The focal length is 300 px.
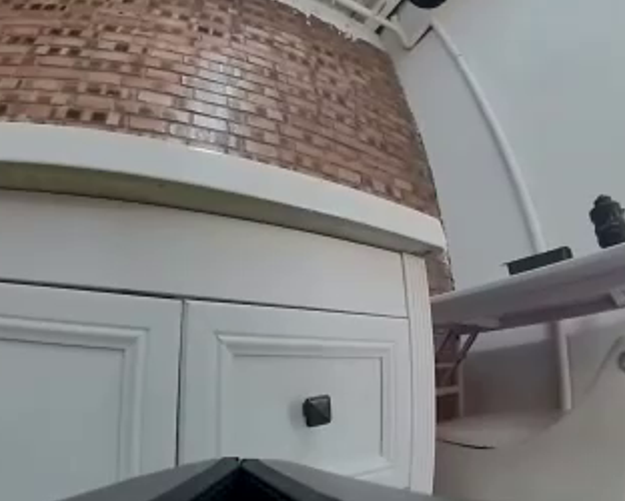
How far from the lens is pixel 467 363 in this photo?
43.83 inches

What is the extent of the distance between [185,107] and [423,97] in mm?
1303

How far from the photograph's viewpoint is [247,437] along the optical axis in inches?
9.67

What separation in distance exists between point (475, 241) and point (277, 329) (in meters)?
1.245

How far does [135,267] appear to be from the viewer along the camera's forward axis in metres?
0.247

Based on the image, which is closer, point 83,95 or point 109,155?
point 109,155

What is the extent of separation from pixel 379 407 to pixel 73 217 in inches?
15.65

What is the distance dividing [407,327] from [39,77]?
3.945ft

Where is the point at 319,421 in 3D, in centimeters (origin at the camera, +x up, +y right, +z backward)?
(-17.0, 1.4, -27.7)

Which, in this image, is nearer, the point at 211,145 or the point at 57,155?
the point at 57,155

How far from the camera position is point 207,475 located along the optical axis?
0.249ft

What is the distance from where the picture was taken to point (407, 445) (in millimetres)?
341

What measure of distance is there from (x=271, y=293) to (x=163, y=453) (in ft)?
0.625

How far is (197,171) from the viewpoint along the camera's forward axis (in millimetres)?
273

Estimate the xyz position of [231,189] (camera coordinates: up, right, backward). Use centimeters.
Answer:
(6.1, -7.6, -28.6)

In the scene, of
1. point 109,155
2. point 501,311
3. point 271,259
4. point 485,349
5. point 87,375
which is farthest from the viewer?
point 485,349

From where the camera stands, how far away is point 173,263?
26.8cm

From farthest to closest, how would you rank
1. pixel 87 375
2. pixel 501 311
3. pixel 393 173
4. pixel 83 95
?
pixel 393 173, pixel 83 95, pixel 501 311, pixel 87 375

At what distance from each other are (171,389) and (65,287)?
0.444 ft

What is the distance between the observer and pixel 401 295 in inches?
16.47

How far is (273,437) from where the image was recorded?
26.0cm

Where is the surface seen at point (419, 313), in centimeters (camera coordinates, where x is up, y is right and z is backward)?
(-8.4, 15.2, -42.4)

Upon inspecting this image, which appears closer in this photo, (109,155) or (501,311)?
(109,155)
